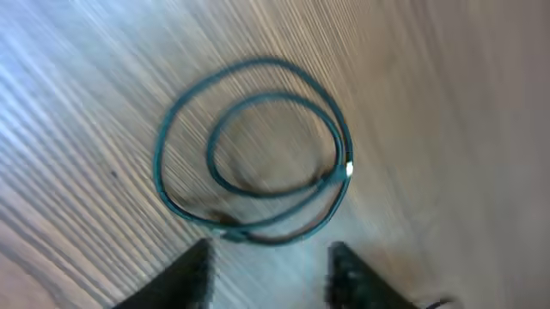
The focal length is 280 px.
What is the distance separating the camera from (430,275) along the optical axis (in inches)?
13.84

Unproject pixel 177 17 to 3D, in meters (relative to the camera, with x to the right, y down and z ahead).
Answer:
(-0.065, -0.091, 0.182)

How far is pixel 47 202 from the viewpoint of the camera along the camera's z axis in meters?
0.190

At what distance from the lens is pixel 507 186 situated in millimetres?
350

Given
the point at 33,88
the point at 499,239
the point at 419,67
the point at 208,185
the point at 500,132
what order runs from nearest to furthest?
the point at 33,88
the point at 208,185
the point at 419,67
the point at 500,132
the point at 499,239

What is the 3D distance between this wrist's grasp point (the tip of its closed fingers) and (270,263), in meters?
0.184

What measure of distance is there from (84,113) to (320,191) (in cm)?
19.5

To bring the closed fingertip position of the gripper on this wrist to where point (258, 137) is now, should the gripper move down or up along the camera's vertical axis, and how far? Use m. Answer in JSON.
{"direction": "up", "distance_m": 0.048}

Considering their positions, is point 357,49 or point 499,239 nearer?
point 357,49

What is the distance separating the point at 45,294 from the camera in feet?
0.683

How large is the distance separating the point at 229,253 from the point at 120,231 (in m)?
0.091

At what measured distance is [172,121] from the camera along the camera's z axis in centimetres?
20.0

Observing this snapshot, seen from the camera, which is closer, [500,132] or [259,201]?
[259,201]

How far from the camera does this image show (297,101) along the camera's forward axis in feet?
0.742

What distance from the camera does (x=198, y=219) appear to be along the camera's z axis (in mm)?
225

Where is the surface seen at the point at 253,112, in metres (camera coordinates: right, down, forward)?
(-0.018, -0.033, 0.217)

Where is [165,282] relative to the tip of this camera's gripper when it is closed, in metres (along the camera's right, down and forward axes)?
(-0.025, -0.004, -0.031)

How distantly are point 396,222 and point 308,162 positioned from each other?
0.449 ft

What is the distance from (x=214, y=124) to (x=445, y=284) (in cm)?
37.1

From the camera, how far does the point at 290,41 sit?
0.210 m

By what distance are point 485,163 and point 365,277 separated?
34.0cm

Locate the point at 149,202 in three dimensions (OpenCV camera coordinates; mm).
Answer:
(-96, 36, 212)

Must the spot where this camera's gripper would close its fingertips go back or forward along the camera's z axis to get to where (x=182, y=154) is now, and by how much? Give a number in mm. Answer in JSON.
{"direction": "forward", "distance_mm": 114}

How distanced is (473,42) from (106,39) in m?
0.314

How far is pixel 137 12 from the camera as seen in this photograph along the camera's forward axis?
0.573 feet

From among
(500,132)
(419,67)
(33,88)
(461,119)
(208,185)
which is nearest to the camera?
(33,88)

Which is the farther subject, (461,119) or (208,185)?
(461,119)
